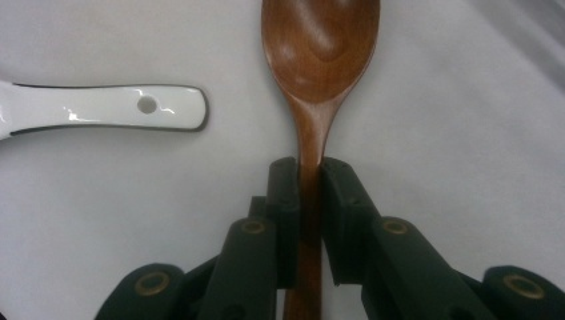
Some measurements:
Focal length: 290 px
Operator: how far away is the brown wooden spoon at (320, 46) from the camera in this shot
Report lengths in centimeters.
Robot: Somewhere near 8.7 centimeters.
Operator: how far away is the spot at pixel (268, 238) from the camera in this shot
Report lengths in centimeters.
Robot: Somewhere near 6.4 centimeters.
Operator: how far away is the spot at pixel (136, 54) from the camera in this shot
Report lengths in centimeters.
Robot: Somewhere near 11.6 centimeters.
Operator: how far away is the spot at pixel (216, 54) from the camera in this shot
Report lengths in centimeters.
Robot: Somewhere near 11.5 centimeters.
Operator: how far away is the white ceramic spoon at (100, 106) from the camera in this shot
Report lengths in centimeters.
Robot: Somewhere near 10.1 centimeters.
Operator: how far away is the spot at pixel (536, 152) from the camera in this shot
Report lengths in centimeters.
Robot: Somewhere near 11.0 centimeters.
